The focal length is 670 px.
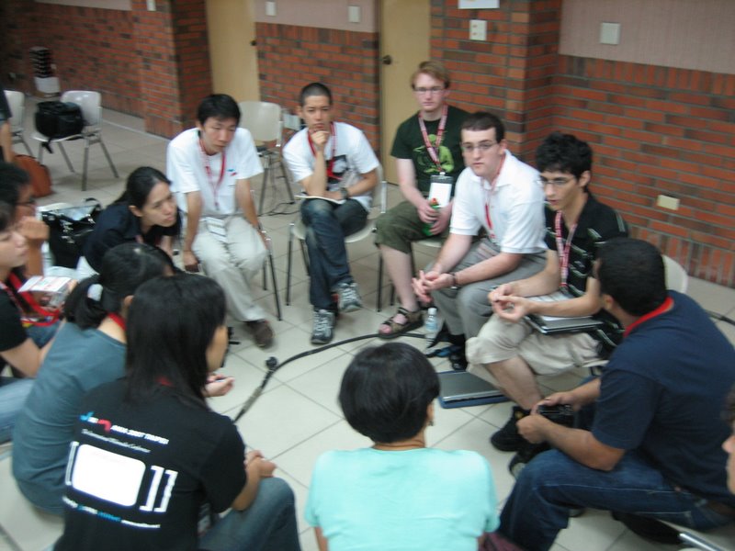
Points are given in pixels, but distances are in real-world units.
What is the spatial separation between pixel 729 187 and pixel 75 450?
346 cm

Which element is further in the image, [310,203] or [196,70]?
[196,70]

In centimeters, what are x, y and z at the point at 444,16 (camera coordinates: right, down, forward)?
(50, -169, 438)

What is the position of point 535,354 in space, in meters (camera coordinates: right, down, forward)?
(0.64, 0.30, 2.54)

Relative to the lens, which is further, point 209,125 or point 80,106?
point 80,106

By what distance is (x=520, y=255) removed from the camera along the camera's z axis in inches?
115

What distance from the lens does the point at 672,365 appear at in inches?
66.6

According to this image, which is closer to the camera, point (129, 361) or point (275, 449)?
point (129, 361)

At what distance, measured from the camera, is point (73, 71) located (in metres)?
8.97

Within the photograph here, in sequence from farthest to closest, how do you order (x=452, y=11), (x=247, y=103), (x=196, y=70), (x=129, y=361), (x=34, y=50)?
(x=34, y=50), (x=196, y=70), (x=247, y=103), (x=452, y=11), (x=129, y=361)

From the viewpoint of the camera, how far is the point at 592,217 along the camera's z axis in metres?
2.44

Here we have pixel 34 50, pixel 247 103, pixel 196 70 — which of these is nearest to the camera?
pixel 247 103

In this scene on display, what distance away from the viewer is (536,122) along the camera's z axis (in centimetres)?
422

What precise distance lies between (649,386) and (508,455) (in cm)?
102

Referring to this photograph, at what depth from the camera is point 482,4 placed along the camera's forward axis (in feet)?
13.5

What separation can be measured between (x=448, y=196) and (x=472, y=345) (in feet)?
3.53

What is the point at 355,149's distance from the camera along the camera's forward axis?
144 inches

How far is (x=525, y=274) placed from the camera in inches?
114

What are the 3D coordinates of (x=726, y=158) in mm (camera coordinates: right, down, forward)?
(1908, -623, 3566)

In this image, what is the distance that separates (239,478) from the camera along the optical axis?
1531 mm

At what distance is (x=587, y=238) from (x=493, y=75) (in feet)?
6.81

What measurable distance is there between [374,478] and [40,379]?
1034 mm

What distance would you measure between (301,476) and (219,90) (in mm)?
5378
